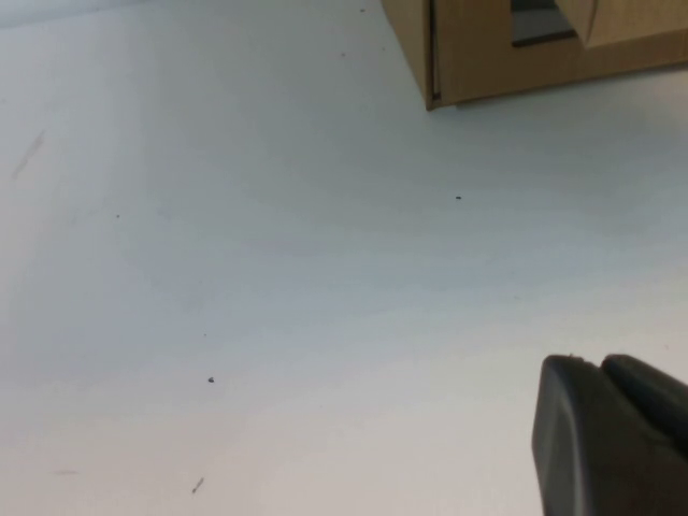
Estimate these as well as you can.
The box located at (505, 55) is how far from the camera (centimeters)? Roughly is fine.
40 centimeters
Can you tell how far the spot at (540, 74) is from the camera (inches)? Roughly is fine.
16 inches
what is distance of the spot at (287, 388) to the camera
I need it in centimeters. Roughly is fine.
29 centimeters
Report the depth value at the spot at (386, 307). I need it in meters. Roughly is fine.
0.31 meters
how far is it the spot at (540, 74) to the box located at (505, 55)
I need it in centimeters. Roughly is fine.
3 centimeters
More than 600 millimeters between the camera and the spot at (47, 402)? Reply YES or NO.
NO
